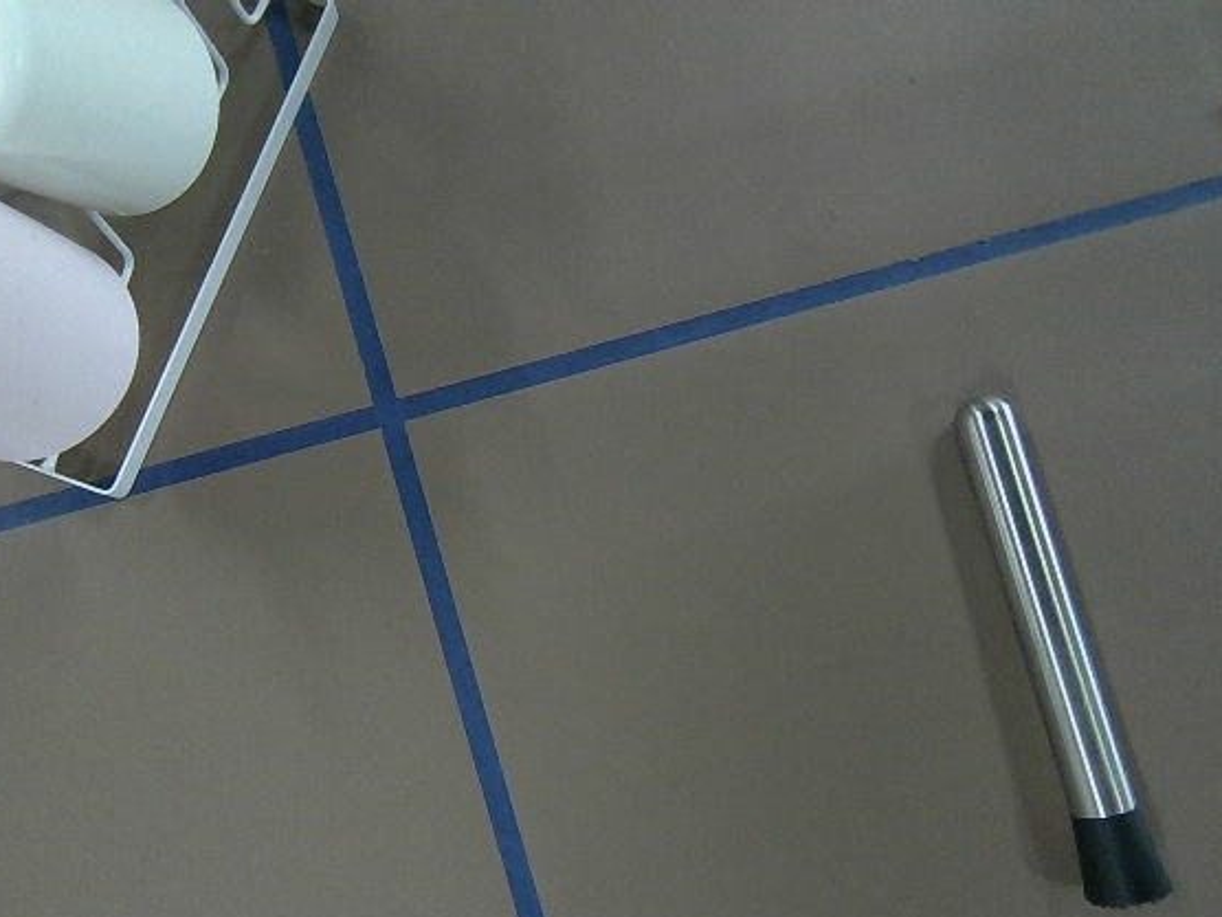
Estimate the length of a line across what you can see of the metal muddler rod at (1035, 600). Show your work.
Actual span ≈ 20.7 cm
Edge pixels: (972, 404), (1133, 904)
Span in the image = √((1133 − 972)² + (904 − 404)²) = 525 px
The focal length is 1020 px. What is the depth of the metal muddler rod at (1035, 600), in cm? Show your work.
Depth = focal length × actual span ÷ span in the image = 1020 × 20.7 ÷ 525 = 40.2 cm
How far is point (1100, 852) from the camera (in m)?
0.403
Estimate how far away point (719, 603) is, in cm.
42.3
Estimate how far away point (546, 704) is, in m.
0.415
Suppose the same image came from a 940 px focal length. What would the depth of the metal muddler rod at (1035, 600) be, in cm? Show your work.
Depth = focal length × actual span ÷ span in the image = 940 × 20.7 ÷ 525 = 37.1 cm
